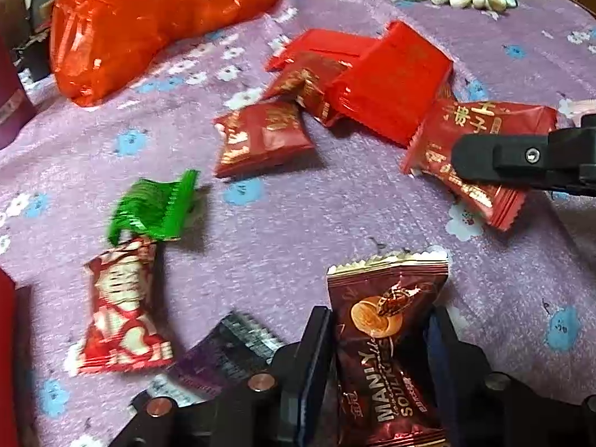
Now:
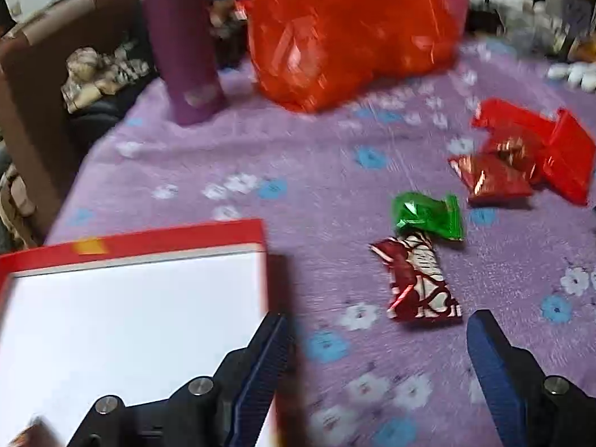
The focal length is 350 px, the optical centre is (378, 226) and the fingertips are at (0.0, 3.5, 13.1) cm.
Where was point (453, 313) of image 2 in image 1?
[156, 355]
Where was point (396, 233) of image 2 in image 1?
[109, 243]
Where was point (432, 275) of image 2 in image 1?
[120, 303]
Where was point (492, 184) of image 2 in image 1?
[245, 143]
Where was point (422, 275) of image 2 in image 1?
[107, 305]
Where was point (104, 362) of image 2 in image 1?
out of view
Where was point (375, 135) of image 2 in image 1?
[140, 111]
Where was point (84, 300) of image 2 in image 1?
out of view
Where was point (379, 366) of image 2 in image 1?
[94, 425]
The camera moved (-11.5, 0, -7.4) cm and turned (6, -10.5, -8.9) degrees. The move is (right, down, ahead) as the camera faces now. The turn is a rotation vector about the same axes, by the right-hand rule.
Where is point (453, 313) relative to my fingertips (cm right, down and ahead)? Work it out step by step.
Same point in image 1: (156, 355)
Lens distortion: too large to triangulate
Depth by eye: about 19.2 cm
Right of the camera: about 4.3 cm
Down from the camera: about 5.0 cm
Offset = (right, down, depth) - fingertips = (4.3, 5.0, 19.2) - (0.0, 3.5, 13.1) = (4.3, 1.5, 6.1) cm
Between the fingers? no
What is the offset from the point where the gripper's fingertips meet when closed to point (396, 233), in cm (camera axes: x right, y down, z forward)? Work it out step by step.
Same point in image 1: (109, 243)
Lens distortion: too large to triangulate
Depth by eye: about 22.5 cm
Right of the camera = (x - centre x) * depth / focal length = (396 - 378) * 22.5 / 350 = 1.2 cm
Down from the camera = (y - centre y) * depth / focal length = (233 - 226) * 22.5 / 350 = 0.5 cm
Offset = (right, down, depth) - fingertips = (1.2, 0.5, 22.5) - (0.0, 3.5, 13.1) = (1.2, -3.0, 9.4) cm
Between the fingers? no
